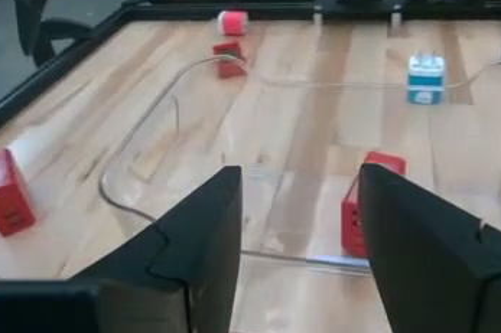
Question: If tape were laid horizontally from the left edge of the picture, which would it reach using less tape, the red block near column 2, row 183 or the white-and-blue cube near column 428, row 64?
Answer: the red block

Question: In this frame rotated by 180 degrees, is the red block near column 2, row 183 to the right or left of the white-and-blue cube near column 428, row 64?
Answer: right

